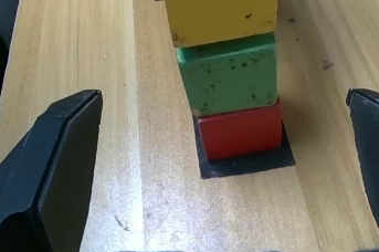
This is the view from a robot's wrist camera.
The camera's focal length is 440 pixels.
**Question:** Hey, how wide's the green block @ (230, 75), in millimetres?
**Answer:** The green block @ (230, 75): about 39 mm.

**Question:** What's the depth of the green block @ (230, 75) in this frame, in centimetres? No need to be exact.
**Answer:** About 18 cm from the camera.

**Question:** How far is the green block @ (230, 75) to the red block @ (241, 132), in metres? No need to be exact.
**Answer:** Around 0.04 m, point to point.

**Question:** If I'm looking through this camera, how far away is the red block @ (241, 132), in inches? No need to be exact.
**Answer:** Depth: 8 in.

